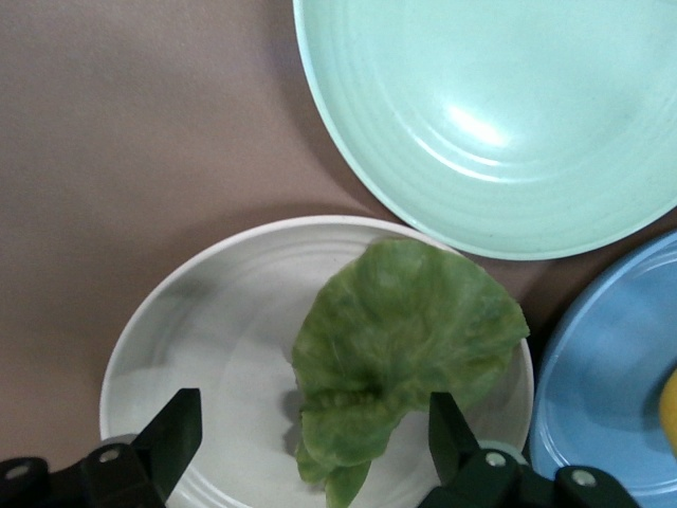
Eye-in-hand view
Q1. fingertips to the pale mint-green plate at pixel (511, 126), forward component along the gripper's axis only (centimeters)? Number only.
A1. 2.5

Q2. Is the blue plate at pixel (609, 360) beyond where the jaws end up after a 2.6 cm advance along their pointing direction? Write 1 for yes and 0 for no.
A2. 1

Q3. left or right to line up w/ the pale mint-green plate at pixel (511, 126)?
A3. right

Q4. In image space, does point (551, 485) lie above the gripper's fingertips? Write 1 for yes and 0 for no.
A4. 0

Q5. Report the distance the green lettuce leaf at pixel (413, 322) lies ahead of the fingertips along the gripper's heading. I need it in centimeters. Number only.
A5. 1.5

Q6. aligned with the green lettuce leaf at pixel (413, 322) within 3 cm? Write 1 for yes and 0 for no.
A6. 0

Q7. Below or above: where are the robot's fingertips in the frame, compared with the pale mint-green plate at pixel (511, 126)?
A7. below

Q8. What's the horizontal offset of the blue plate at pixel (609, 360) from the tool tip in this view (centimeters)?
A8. right 15.6

